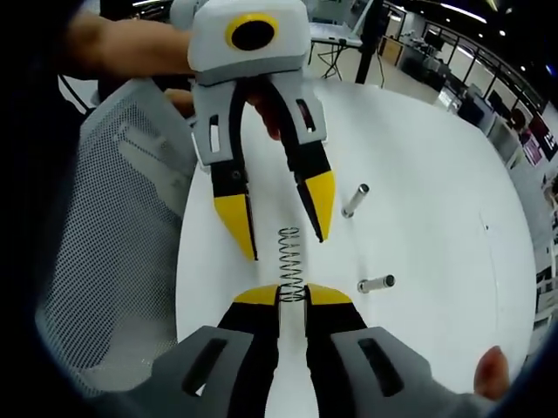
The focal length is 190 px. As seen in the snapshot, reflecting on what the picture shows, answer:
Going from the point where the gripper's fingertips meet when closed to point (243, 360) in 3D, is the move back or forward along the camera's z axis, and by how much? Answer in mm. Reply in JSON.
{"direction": "back", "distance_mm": 84}

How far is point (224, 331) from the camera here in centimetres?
5.6

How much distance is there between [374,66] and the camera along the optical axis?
8.759ft

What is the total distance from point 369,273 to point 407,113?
451mm

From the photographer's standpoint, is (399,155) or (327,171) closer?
(327,171)

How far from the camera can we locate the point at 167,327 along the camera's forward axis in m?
0.18

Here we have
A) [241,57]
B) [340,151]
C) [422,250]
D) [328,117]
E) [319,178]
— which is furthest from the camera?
[328,117]

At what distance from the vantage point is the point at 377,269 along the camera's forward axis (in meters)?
0.19

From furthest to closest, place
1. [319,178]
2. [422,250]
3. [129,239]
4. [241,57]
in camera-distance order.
1. [422,250]
2. [129,239]
3. [319,178]
4. [241,57]

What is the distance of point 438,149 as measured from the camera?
0.32 m

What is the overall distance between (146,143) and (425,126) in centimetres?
61.3

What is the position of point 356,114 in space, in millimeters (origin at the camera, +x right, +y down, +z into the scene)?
(151, -198, 343)

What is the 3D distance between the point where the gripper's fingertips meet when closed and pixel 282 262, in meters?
0.07

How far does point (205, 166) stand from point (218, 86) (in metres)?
0.06

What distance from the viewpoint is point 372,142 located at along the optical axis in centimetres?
30.1

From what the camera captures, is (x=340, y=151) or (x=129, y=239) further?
(x=340, y=151)

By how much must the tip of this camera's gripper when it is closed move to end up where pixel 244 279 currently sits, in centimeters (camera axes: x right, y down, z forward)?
(-4.9, 1.7, 6.0)

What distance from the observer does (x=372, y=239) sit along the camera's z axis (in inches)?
8.33

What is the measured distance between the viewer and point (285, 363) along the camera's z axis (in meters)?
0.14

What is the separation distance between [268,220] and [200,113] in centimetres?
14.5

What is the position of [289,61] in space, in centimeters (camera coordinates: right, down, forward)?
(0.2, -9.4, 9.3)

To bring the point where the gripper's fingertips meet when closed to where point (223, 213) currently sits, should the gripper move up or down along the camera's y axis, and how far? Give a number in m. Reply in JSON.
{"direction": "up", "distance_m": 0.057}

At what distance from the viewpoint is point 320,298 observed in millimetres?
90

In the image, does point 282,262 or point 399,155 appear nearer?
point 282,262

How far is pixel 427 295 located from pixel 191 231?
32.3 centimetres

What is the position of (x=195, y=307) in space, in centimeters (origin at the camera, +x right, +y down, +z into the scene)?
(-10.0, 11.2, 16.5)

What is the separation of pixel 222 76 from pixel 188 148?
22.2 centimetres
